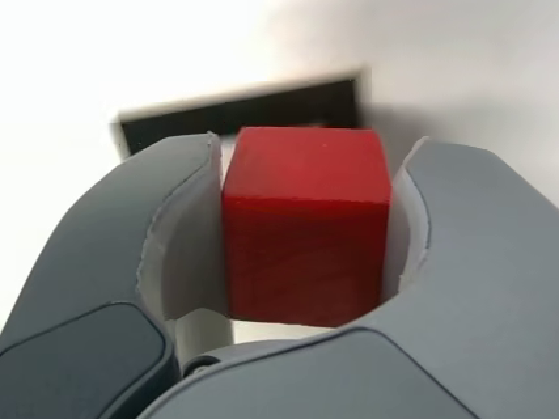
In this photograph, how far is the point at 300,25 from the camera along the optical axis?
177 millimetres

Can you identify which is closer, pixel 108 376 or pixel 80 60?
pixel 108 376

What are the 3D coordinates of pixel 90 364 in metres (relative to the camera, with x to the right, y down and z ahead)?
(-0.025, 0.021, 0.066)

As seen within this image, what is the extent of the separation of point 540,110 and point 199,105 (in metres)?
0.123

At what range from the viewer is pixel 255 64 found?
184mm

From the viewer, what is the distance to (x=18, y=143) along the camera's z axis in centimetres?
20.2

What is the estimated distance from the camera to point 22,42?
18.1 cm

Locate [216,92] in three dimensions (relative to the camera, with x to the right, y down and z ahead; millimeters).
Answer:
(-24, -44, 190)

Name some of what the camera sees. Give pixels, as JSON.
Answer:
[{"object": "red cube", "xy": [306, 224]}]

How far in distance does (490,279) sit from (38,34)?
0.176m

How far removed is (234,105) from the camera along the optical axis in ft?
0.629

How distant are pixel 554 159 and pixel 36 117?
0.658ft

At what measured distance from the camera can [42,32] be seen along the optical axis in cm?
17.9

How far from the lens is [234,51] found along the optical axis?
18.2 cm

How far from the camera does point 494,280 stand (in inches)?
2.82

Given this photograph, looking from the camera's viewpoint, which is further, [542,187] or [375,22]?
[542,187]

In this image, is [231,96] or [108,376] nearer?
[108,376]
